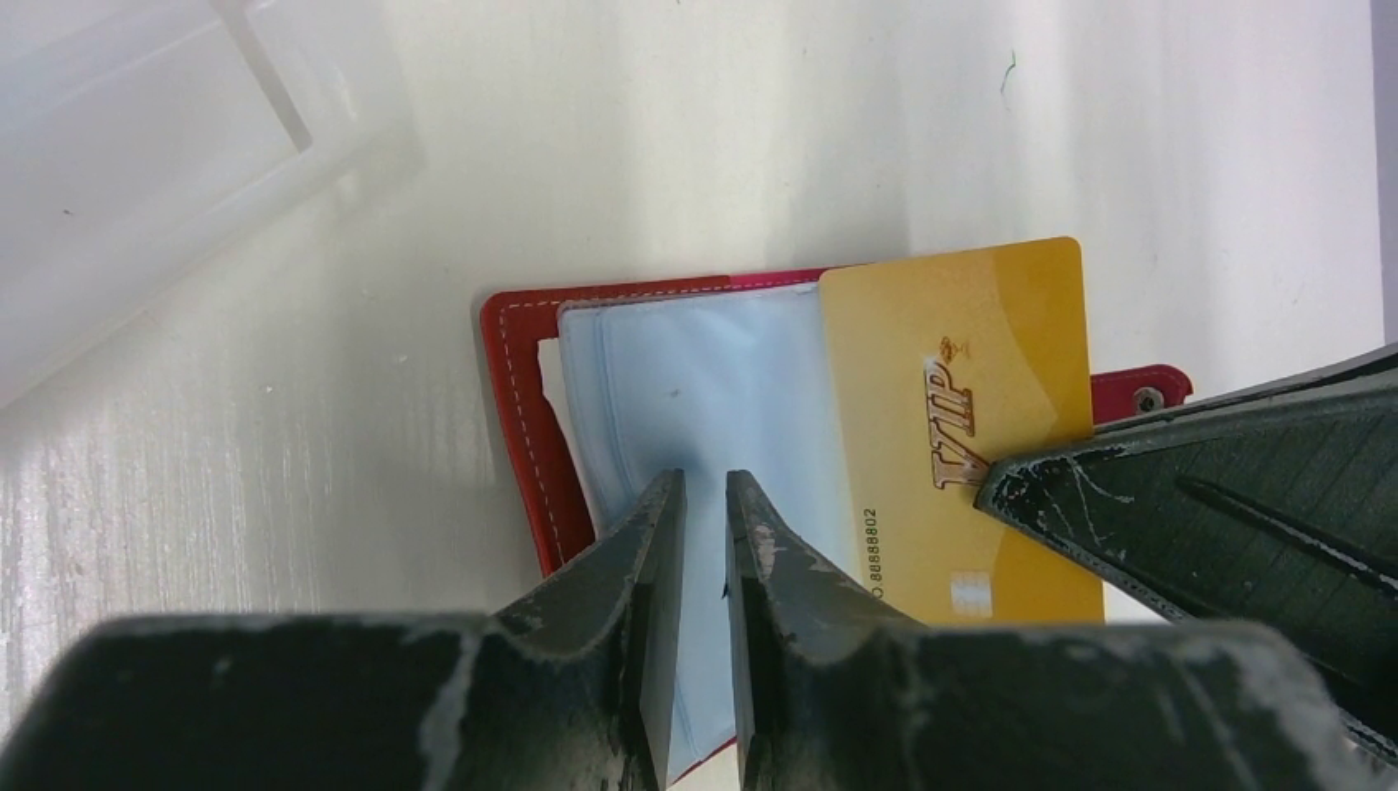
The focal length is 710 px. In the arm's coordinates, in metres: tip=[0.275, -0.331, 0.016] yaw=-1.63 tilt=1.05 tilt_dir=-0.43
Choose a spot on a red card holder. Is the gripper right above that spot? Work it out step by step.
Red card holder: pixel (515, 397)
Going straight down, the gripper lands at: (678, 484)
Offset right in the picture ≈ -0.037 m
Offset up in the picture ≈ 0.018 m
Picture right, in the arm's axes = (cos(yaw), sin(yaw)) = (cos(-1.63), sin(-1.63)) = (-0.059, -0.998)
Picture up, in the arm's axes = (-sin(yaw), cos(yaw)) = (0.998, -0.059)
Move = offset right × picture right + offset up × picture up = -0.037 × (-0.059, -0.998) + 0.018 × (0.998, -0.059) = (0.020, 0.036) m
Target = tip + move = (0.275, -0.331) + (0.020, 0.036) = (0.295, -0.295) m
Length of the move = √(0.020² + 0.036²) = 0.041 m
Lined up (within 0.02 m)? 0.041 ≥ 0.02, so no
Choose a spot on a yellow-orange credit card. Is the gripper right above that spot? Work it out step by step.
Yellow-orange credit card: pixel (955, 411)
Going straight down, the gripper lands at: (678, 484)
Offset right in the picture ≈ 0.047 m
Offset up in the picture ≈ 0.016 m
Picture right, in the arm's axes = (cos(yaw), sin(yaw)) = (cos(-1.63), sin(-1.63)) = (-0.059, -0.998)
Picture up, in the arm's axes = (-sin(yaw), cos(yaw)) = (0.998, -0.059)
Move = offset right × picture right + offset up × picture up = 0.047 × (-0.059, -0.998) + 0.016 × (0.998, -0.059) = (0.013, -0.048) m
Target = tip + move = (0.275, -0.331) + (0.013, -0.048) = (0.288, -0.379) m
Length of the move = √(0.013² + (-0.048)²) = 0.050 m
Lined up (within 0.02 m)? 0.050 ≥ 0.02, so no
